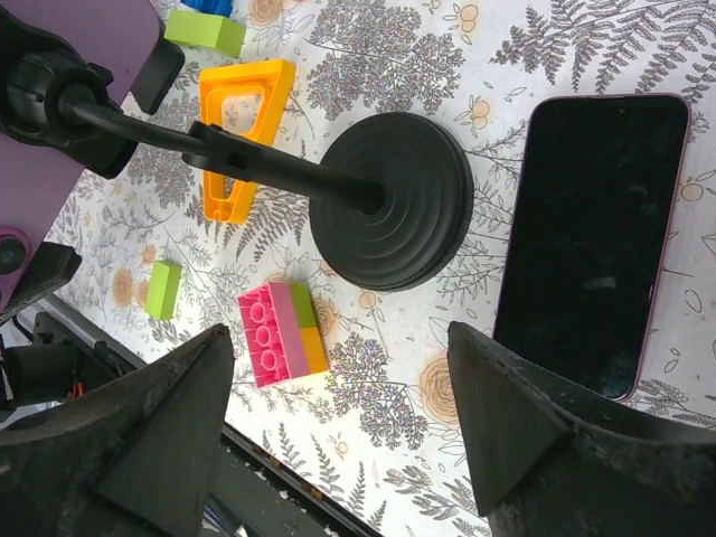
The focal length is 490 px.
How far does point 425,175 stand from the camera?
284 mm

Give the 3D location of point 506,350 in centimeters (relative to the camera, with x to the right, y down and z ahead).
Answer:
(3.6, 2.0, 11.9)

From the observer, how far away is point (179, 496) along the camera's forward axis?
9.8 cm

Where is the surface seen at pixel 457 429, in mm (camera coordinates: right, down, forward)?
(57, 94, 282)

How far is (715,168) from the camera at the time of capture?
0.221m

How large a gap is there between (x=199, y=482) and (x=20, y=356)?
18.40 inches

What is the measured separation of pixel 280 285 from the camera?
321 mm

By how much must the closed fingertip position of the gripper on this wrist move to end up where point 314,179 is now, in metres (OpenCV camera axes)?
(-0.017, -0.065, 0.099)

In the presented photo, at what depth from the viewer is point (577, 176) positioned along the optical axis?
24.4cm

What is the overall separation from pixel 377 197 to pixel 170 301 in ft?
0.780

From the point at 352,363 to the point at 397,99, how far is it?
17.5 cm

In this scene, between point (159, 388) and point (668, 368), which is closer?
point (159, 388)

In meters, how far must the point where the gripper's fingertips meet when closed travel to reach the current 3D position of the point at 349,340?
0.180

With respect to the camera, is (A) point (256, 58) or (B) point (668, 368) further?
(A) point (256, 58)

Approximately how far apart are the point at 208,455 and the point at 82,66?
125 millimetres

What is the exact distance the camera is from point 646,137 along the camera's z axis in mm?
228

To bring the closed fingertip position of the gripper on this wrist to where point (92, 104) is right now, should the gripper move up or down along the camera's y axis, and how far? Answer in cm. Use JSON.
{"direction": "up", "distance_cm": 7.1}

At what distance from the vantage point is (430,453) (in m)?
0.291

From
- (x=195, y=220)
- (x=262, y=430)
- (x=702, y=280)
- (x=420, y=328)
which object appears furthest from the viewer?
(x=195, y=220)

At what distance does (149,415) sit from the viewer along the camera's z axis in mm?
84

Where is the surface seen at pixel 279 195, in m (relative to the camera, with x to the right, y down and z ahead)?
(-0.060, -0.056, 0.368)

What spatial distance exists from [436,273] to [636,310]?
0.347ft

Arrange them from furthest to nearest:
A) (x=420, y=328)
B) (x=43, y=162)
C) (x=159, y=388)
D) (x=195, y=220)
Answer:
1. (x=195, y=220)
2. (x=420, y=328)
3. (x=43, y=162)
4. (x=159, y=388)

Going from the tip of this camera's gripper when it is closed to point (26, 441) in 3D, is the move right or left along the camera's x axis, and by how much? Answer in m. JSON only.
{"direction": "left", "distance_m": 0.034}

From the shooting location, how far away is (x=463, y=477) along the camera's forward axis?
0.915ft

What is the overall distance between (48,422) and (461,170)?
9.56 inches

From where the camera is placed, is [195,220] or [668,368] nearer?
[668,368]
